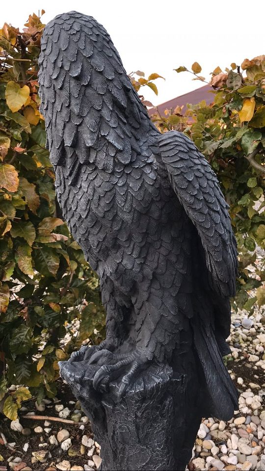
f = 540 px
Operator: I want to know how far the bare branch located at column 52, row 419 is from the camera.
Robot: 47 in
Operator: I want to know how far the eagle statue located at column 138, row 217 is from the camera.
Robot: 27 in
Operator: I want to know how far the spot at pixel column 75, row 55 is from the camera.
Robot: 26 in
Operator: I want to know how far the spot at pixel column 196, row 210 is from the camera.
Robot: 26 in
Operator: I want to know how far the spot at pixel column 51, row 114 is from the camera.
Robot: 27 in
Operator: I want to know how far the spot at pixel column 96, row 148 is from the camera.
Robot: 27 in
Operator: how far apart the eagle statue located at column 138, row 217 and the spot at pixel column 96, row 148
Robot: 4 in
